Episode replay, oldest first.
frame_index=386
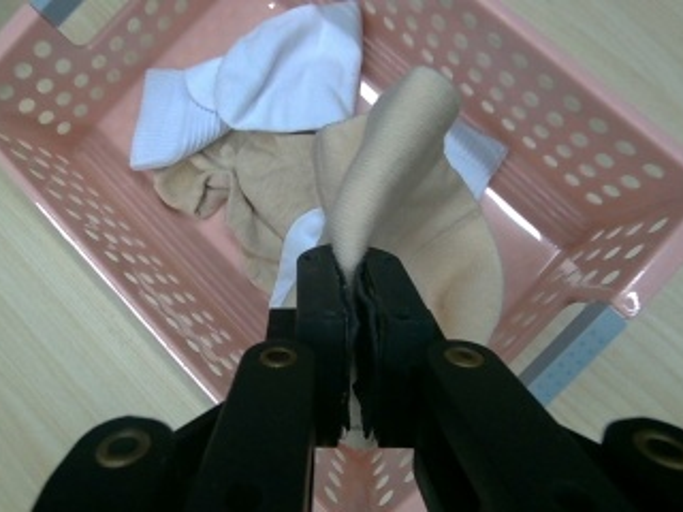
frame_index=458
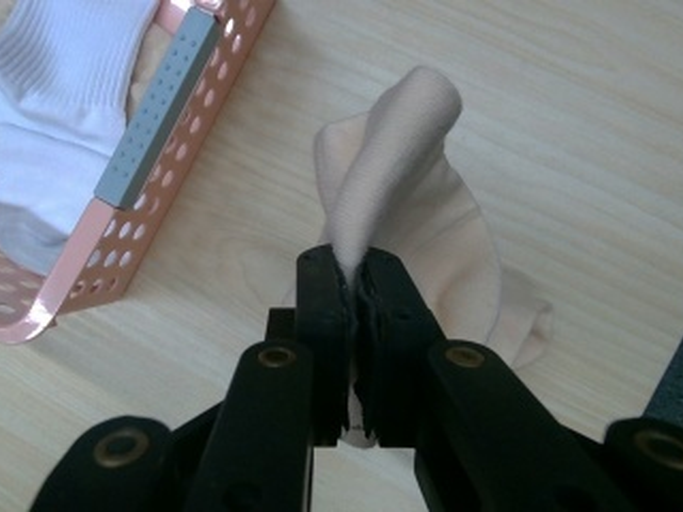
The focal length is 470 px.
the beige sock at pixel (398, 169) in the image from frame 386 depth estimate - 11.1 centimetres
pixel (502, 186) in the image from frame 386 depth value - 27.9 centimetres
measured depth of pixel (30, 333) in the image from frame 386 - 28.4 centimetres
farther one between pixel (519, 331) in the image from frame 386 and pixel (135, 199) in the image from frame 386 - Pixel (135, 199) in the image from frame 386
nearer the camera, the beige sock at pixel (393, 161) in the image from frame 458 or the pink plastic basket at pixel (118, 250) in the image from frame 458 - The beige sock
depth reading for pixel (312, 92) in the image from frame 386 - 26.8 centimetres
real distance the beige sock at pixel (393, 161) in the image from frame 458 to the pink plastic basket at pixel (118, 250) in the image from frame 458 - 15.4 centimetres
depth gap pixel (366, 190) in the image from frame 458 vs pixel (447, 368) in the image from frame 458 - 4.1 centimetres
